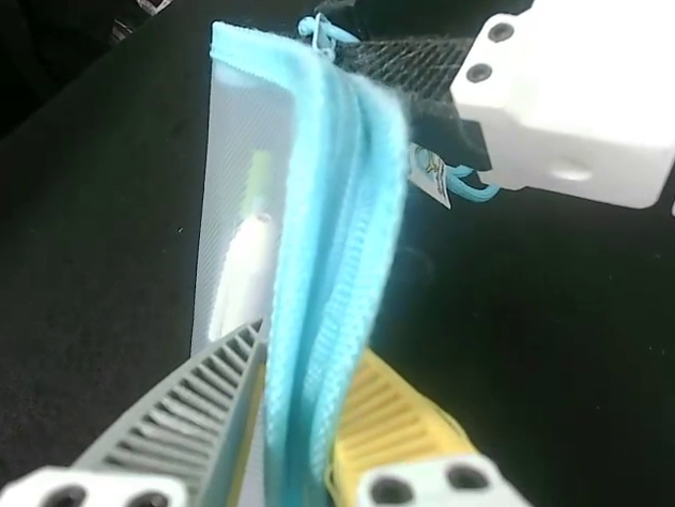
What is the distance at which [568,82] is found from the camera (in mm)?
102

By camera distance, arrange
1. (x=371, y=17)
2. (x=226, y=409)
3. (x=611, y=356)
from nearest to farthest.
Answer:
1. (x=226, y=409)
2. (x=371, y=17)
3. (x=611, y=356)

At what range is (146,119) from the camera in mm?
361

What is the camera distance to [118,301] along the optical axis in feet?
1.002

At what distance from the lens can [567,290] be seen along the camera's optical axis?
24.6cm

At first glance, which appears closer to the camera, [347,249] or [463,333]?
[347,249]

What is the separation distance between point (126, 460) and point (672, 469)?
0.227 m

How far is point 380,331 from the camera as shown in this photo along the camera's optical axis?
0.851 ft

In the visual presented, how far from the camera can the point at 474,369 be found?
242mm

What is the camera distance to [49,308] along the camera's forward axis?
31.6 cm

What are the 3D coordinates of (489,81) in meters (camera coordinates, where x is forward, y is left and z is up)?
(0.113, -0.035, 0.039)

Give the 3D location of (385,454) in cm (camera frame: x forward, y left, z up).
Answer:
(8.5, -0.8, -3.5)

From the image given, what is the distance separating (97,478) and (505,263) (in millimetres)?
226

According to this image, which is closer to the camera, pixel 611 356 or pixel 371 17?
pixel 371 17

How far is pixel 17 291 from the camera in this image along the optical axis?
327mm

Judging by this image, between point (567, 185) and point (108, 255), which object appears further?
point (108, 255)

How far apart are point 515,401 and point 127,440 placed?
0.195 metres

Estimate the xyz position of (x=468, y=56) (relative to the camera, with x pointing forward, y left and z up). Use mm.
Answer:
(118, -32, 48)

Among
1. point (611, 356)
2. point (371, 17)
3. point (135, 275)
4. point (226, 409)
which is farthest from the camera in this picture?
point (135, 275)

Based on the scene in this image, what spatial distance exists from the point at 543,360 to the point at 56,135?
0.377m

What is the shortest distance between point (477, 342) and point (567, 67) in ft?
0.549

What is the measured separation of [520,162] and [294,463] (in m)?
0.087

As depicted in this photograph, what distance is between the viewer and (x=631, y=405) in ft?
0.724
